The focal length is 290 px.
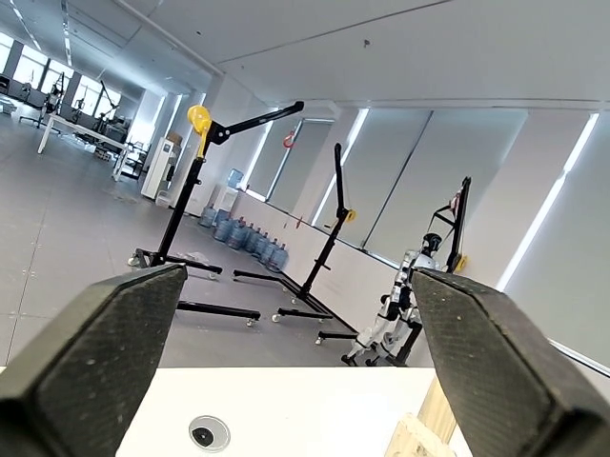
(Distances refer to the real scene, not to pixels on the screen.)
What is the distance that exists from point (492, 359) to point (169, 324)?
0.08 m

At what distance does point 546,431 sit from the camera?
0.05 metres

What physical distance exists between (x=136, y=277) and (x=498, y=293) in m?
0.09

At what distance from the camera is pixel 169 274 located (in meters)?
0.09

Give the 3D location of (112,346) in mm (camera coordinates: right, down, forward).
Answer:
(-41, 21, 62)

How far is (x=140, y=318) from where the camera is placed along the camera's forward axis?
0.07 m

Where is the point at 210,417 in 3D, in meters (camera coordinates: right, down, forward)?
(-0.138, 0.246, 0.425)

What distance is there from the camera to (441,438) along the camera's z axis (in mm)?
297

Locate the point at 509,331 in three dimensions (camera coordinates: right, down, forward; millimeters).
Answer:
(41, 17, 58)

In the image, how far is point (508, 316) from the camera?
0.06 m

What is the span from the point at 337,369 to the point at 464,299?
731mm

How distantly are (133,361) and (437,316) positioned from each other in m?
0.08

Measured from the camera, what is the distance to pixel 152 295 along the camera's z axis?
0.08 m

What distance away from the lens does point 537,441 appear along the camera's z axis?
0.05m

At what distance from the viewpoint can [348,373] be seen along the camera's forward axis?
74.4 centimetres

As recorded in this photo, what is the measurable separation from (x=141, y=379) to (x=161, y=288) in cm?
2.4

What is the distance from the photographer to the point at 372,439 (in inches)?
21.27
